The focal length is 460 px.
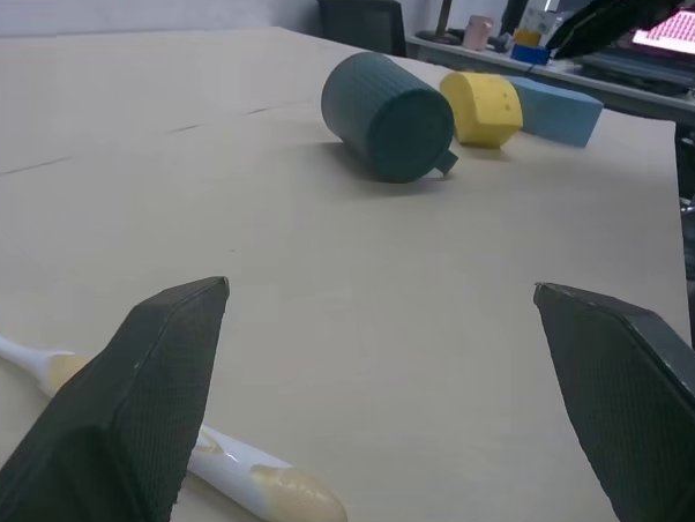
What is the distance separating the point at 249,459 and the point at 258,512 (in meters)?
0.015

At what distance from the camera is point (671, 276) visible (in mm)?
284

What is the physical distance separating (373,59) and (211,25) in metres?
0.643

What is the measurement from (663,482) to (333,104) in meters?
0.339

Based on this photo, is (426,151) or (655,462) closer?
(655,462)

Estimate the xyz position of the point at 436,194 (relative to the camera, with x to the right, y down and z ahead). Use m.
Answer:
(0.066, -0.049, 0.339)

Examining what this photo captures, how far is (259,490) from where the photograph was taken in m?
0.128

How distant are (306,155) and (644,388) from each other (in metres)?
0.332

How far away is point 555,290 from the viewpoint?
3.62 inches

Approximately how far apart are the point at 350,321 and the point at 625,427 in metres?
0.149

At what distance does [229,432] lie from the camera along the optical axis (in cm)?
15.6

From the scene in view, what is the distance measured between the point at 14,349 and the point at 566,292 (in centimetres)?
17.9

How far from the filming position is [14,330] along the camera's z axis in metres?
0.178

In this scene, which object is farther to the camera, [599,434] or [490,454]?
[490,454]

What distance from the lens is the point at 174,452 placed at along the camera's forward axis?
7.3 centimetres

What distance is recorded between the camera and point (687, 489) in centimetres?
5.8

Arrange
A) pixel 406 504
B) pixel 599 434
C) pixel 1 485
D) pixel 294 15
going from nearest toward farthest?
1. pixel 1 485
2. pixel 599 434
3. pixel 406 504
4. pixel 294 15

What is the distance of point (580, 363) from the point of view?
8.3 centimetres

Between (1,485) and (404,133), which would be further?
(404,133)

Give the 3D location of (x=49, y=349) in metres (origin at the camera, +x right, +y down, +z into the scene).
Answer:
(-0.112, 0.033, 0.170)

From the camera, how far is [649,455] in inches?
2.50

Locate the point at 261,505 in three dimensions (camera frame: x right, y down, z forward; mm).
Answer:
(-24, 69, 127)

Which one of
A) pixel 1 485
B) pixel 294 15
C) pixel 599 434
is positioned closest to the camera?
pixel 1 485
